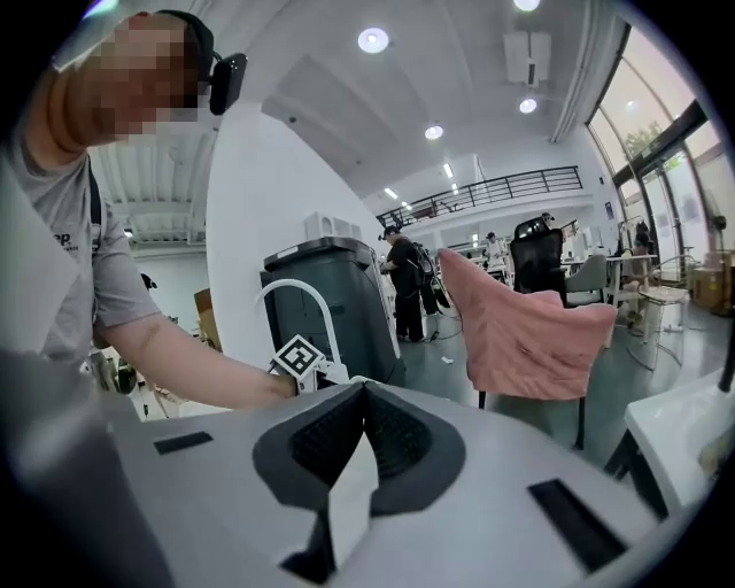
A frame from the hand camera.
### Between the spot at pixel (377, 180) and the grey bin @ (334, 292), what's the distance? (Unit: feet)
23.4

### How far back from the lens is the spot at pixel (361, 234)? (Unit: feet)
10.1

